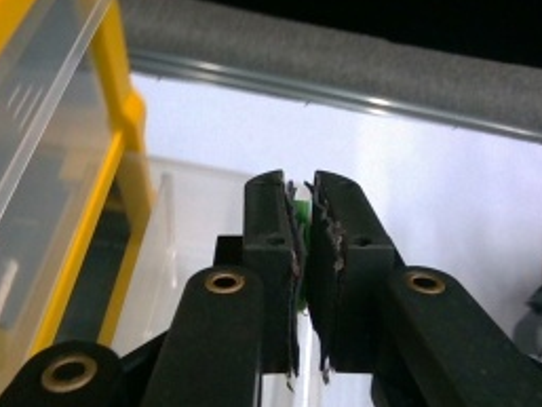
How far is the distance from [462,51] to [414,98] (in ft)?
0.65

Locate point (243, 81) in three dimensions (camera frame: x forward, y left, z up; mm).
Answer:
(1256, 77, 338)

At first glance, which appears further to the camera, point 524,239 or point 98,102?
point 524,239

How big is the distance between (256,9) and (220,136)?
1064 mm

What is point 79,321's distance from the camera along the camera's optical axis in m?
0.26

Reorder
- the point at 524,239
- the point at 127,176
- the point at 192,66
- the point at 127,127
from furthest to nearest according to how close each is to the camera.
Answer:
the point at 192,66 > the point at 524,239 > the point at 127,176 > the point at 127,127

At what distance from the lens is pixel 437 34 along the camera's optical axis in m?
1.28

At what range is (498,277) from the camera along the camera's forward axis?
32.3 centimetres

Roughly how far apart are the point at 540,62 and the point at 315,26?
2.143ft

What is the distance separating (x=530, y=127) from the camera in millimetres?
1324

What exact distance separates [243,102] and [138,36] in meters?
1.05

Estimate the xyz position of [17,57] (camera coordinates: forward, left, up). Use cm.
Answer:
(10.3, 5.9, 3.4)

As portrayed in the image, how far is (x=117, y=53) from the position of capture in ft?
0.55

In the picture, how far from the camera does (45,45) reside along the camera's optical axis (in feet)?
0.36

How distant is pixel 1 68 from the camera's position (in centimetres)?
9.9

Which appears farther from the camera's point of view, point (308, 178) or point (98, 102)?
point (308, 178)

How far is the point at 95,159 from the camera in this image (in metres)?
0.18

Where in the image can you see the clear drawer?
(178, 249)
